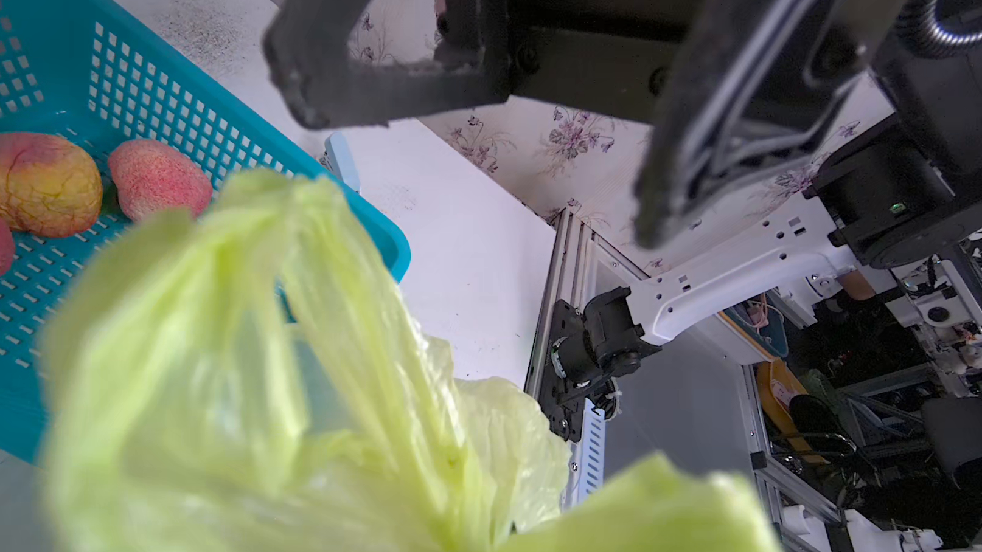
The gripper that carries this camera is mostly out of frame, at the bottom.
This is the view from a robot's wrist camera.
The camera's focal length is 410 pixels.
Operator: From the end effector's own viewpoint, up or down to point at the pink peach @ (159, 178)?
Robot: The answer is up.
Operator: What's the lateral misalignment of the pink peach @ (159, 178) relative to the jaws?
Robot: 26.4 centimetres left, roughly.
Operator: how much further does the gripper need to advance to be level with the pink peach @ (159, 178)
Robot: About 27.1 centimetres along the axis.
